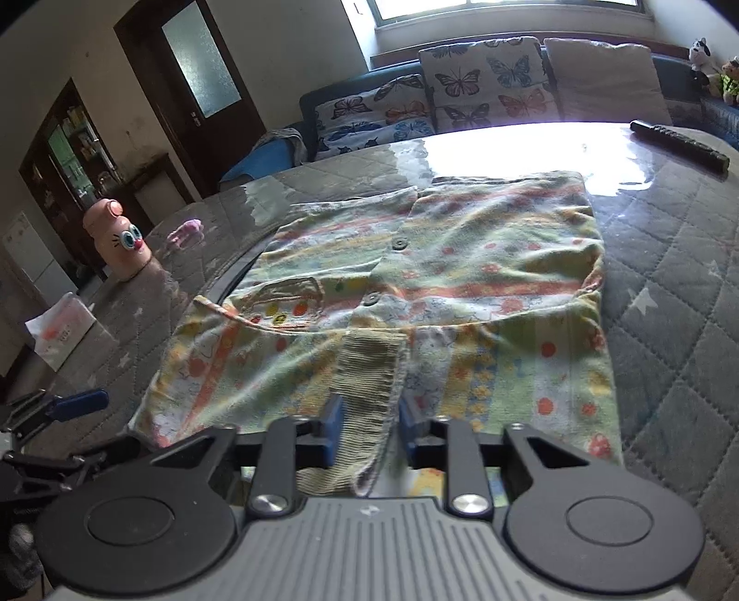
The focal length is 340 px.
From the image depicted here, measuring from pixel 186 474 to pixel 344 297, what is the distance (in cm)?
21.1

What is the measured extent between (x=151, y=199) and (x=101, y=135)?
2.930 feet

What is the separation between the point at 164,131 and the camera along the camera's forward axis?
2.036m

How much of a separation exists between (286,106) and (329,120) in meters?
0.449

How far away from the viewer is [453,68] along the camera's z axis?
1265 mm

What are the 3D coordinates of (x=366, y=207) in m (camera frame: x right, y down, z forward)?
(-0.003, -0.124, 0.362)

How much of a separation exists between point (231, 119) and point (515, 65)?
201.9cm

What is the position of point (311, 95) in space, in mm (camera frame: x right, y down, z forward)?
(-324, -1271, 1616)

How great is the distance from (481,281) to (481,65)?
5.183 ft

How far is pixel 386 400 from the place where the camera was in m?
0.172

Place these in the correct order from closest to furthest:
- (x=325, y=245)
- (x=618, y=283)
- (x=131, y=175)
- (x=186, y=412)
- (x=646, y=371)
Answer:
(x=646, y=371)
(x=618, y=283)
(x=186, y=412)
(x=325, y=245)
(x=131, y=175)

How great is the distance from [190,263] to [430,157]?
0.358 m

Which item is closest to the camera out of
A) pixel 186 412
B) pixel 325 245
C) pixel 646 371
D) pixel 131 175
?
pixel 646 371

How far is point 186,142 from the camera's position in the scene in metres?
2.211

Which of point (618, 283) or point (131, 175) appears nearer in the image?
point (618, 283)

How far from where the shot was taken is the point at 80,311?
0.417 m

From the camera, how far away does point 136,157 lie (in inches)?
87.55

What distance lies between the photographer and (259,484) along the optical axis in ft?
0.205

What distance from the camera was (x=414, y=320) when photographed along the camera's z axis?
22.2cm

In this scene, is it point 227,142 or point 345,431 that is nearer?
point 345,431

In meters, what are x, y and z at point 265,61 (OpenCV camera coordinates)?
(-0.624, -1.566, 1.575)

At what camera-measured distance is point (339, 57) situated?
151.1 cm

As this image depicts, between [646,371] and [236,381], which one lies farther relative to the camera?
[236,381]
